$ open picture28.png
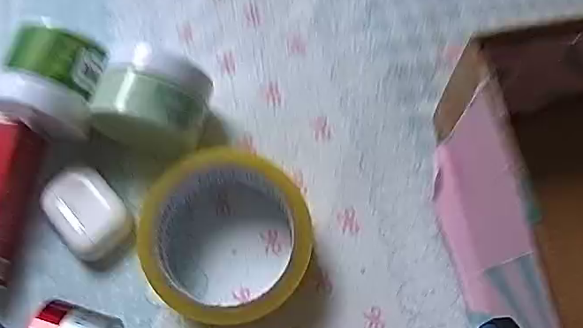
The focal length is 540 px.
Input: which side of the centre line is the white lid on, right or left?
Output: left
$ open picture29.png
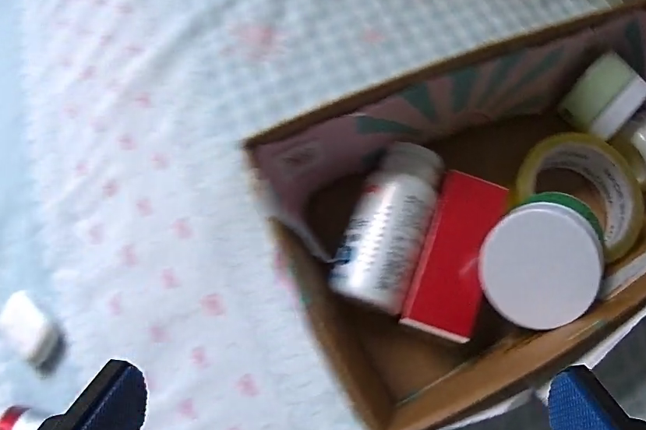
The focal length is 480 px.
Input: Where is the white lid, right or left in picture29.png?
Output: right
